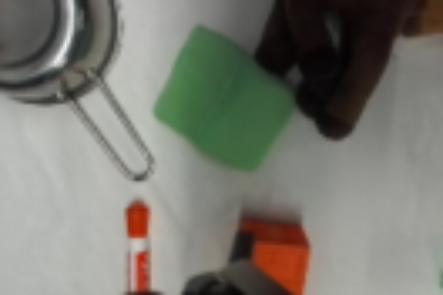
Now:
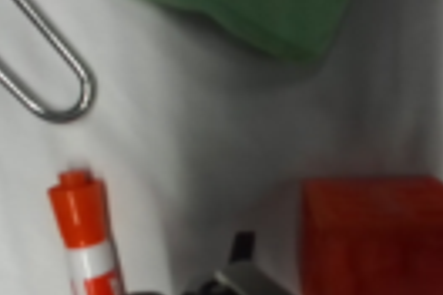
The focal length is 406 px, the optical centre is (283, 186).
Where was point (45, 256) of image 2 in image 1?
[114, 239]
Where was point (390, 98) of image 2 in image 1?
[284, 189]
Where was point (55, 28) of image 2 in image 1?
[141, 141]
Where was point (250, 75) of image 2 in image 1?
[223, 171]
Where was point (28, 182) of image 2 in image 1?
[114, 204]
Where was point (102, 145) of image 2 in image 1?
[152, 192]
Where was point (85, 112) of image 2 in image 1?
[148, 177]
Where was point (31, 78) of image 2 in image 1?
[126, 160]
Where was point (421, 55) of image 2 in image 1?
[299, 172]
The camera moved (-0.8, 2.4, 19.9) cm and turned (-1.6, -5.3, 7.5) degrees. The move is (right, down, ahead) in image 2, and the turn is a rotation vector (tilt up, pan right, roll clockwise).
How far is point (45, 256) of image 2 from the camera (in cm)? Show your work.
In image 1: (114, 239)
Lens distortion: small
Corrected for the turn = (114, 239) rotated by (1.6, 5.3, -7.5) degrees = (164, 244)
Parallax in x = 164 − 45 = 119 px
Pixels from centre = 164 − 283 = -119 px
Depth = (focal length × move right − pixels from centre × move ahead) ÷ parallax = (406 × (-0.8) − (-119) × 19.9) ÷ 119 = (-324.8 − (-2368.1)) ÷ 119 = 2043.3 ÷ 119 = 17.2 cm
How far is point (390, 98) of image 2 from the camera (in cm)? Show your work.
In image 1: (284, 189)
Lens distortion: small
Corrected for the turn = (284, 189) rotated by (1.6, 5.3, -7.5) degrees = (321, 175)
Parallax in y = 175 − 98 = 77 px
Pixels from centre = 175 − 186 = -11 px
Depth = (focal length × move down − pixels from centre × move ahead) ÷ parallax = (406 × 2.4 − (-11) × 19.9) ÷ 77 = (974.4 − (-218.9)) ÷ 77 = 1193.3 ÷ 77 = 15.5 cm
